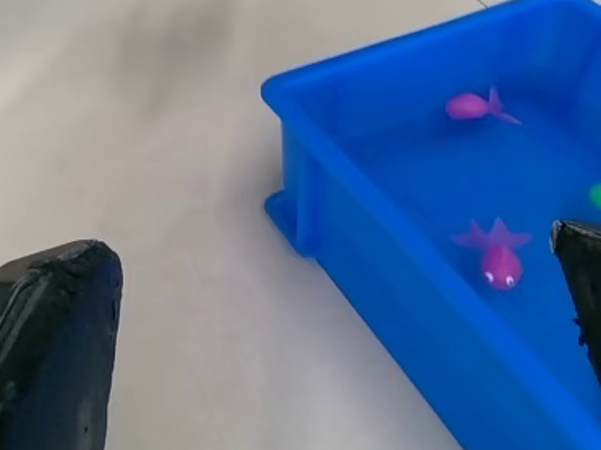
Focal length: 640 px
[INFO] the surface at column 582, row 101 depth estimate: 0.36 m.
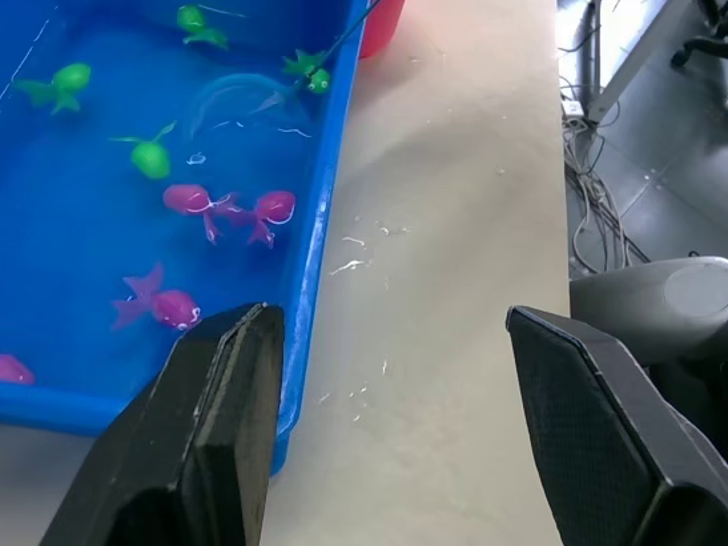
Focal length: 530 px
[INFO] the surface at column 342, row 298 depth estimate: 0.29 m.
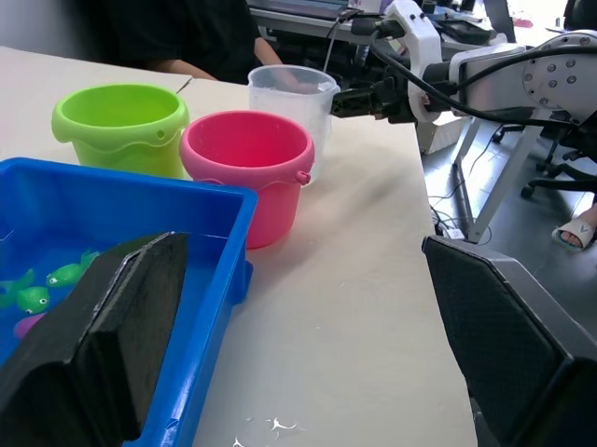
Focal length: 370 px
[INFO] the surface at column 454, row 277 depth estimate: 0.08 m.
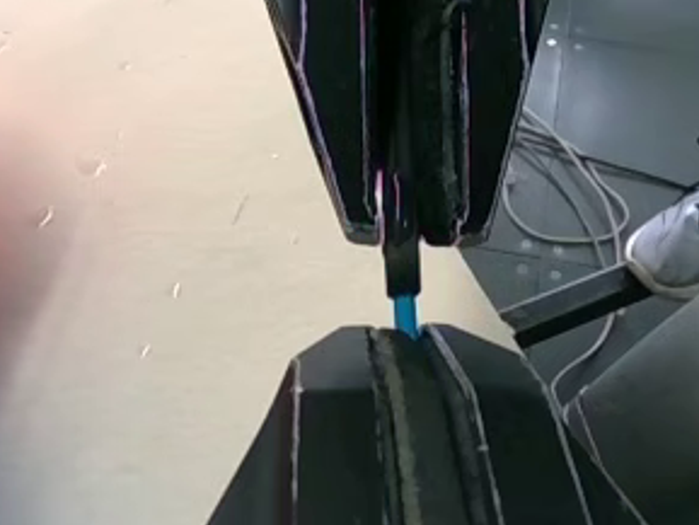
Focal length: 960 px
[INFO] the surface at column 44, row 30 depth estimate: 0.41 m.
